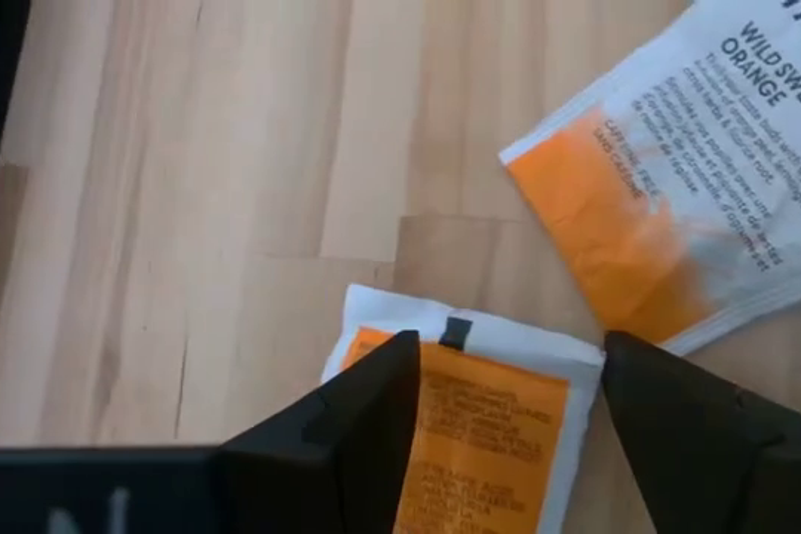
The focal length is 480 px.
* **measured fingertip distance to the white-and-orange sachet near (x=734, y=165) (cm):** 6
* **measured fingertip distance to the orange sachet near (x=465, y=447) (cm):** 2
